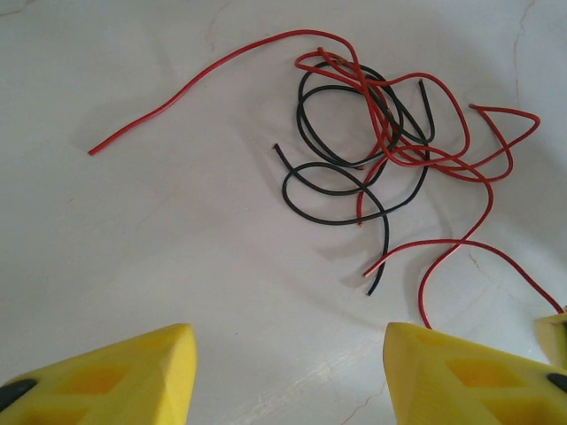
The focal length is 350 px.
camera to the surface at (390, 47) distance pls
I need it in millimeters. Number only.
287

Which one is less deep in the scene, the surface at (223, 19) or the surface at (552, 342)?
surface at (552, 342)

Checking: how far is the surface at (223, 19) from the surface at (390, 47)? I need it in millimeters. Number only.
136

